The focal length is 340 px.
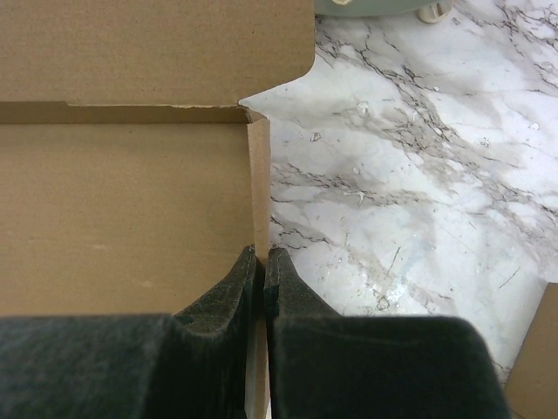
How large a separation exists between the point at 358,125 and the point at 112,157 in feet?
0.601

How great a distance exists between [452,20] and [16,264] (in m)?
0.355

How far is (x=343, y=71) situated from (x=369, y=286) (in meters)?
0.172

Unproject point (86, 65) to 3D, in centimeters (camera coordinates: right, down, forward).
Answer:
(-7.2, -5.4, 12.6)

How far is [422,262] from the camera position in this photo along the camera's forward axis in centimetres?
25.3

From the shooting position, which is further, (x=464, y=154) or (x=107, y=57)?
(x=464, y=154)

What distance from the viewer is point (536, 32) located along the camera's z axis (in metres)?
0.275

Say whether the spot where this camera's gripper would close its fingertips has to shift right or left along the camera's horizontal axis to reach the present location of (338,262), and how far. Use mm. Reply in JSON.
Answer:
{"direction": "right", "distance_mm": 50}

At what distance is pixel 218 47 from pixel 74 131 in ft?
0.301

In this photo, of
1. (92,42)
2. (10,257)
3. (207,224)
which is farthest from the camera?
(10,257)

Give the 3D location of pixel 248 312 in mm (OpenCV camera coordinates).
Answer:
(-7, 23, 79)

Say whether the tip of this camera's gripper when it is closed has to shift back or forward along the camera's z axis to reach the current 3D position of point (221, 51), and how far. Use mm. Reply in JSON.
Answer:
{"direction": "back", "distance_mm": 29}

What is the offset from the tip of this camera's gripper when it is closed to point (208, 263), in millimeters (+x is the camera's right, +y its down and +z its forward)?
(-28, 7, 19)

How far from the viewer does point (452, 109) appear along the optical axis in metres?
0.269

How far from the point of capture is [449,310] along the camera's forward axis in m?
0.246

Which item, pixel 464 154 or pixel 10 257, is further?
pixel 464 154

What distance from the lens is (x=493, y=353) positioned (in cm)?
24.0

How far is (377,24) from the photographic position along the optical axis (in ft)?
0.932

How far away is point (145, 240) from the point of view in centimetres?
17.1

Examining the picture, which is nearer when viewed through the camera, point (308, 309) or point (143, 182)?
point (308, 309)

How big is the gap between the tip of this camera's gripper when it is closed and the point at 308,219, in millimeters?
117

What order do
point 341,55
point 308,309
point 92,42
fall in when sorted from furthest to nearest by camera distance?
point 341,55
point 92,42
point 308,309

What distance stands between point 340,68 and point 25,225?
243 mm

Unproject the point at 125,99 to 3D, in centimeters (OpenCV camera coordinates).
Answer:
(-5.8, -4.2, 12.8)

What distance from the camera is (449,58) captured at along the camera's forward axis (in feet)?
0.904

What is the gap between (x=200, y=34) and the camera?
0.120 m

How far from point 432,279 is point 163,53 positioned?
22.6cm
